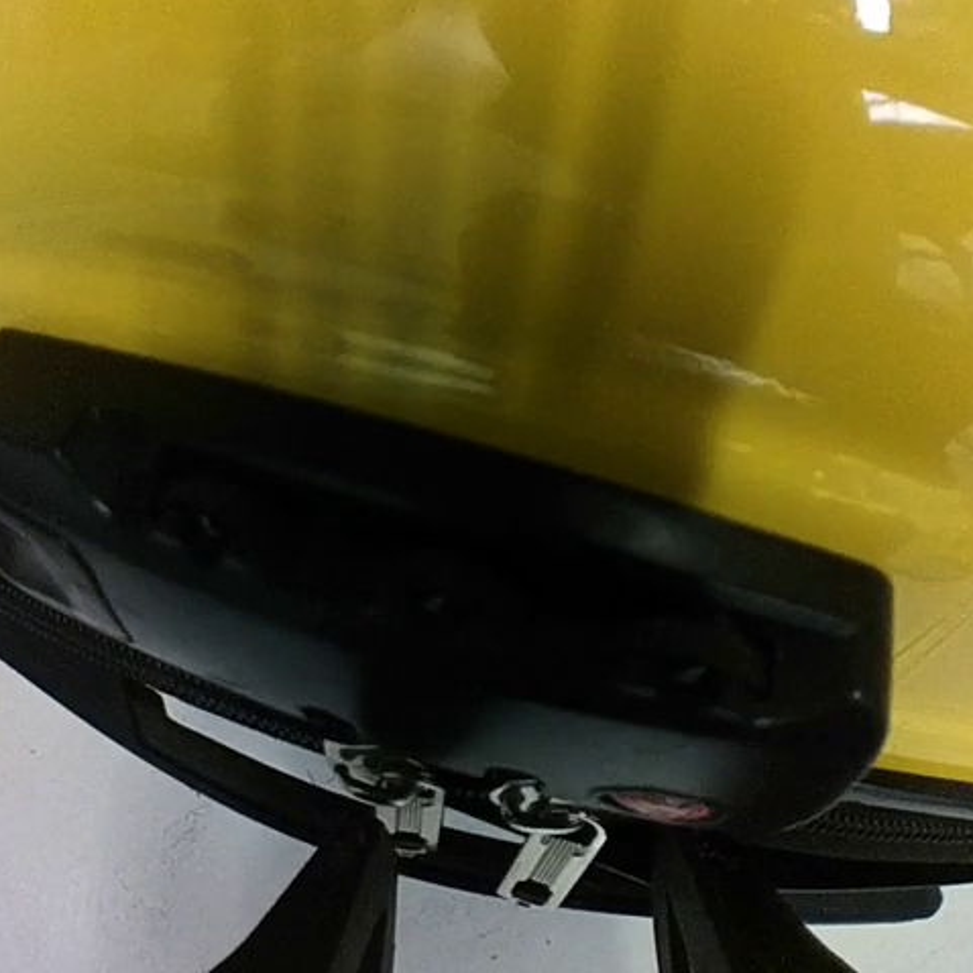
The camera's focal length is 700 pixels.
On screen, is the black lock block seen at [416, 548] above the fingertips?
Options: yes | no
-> yes
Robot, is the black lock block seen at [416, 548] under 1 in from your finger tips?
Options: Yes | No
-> No
